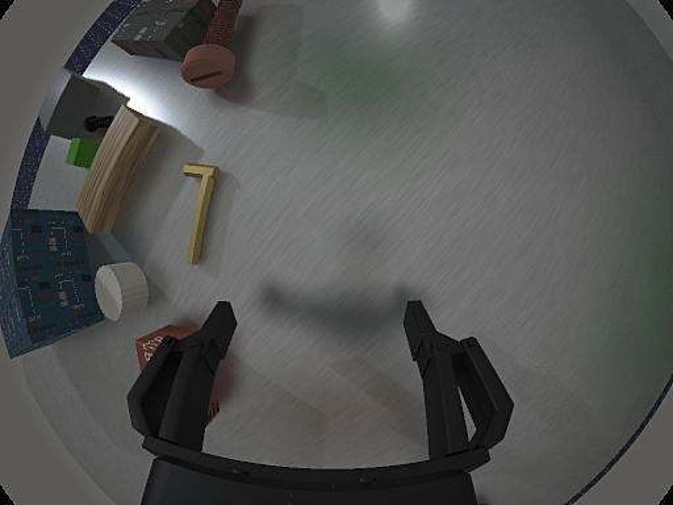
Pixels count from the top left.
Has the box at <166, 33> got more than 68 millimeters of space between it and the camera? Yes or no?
Yes
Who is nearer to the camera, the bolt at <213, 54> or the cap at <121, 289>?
The bolt is in front.
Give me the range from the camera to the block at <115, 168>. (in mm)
Roughly 135 millimeters from the viewpoint.
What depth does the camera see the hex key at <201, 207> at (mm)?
Depth: 146 millimeters.
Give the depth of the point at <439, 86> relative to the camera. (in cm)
Its depth is about 13.3 centimeters.
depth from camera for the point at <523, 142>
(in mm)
129 millimeters, roughly.
